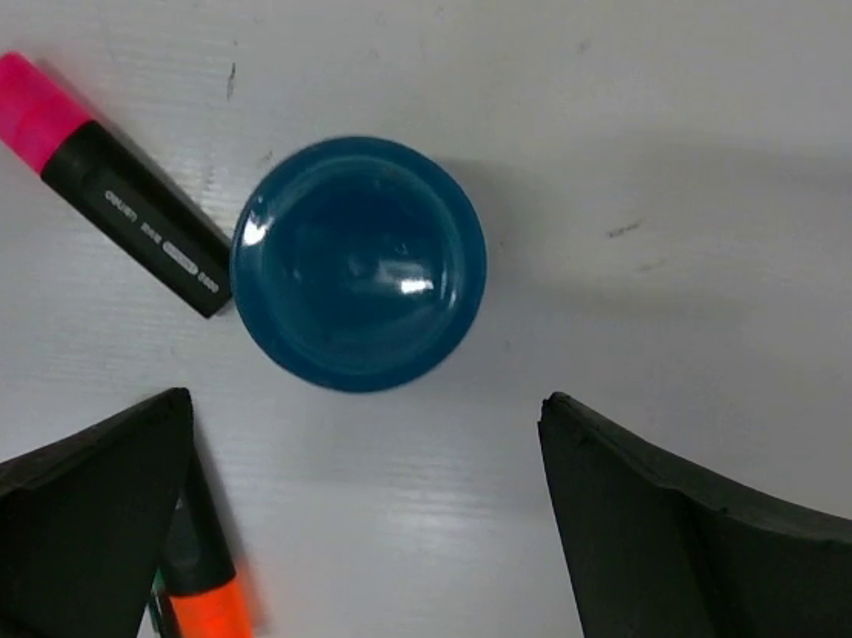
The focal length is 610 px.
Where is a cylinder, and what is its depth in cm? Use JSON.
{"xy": [359, 263], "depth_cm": 14.8}
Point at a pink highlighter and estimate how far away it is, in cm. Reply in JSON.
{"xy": [97, 185], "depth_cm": 19.7}
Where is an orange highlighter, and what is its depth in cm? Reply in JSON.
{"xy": [208, 601], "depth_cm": 22.7}
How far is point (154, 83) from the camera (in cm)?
20.6
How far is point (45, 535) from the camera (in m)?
0.087
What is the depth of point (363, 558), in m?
0.241
